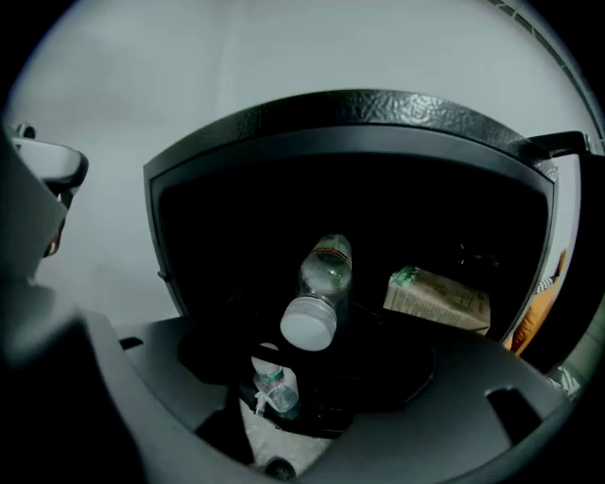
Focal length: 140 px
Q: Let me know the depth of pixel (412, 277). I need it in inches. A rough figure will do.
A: 5 inches.
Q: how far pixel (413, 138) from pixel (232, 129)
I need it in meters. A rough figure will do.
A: 0.09 meters.
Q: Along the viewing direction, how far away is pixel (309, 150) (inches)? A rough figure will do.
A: 2 inches.
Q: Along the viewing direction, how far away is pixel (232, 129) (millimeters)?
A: 60 millimeters.
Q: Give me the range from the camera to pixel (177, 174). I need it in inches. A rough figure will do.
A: 3 inches.
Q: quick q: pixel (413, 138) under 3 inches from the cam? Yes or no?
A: Yes.
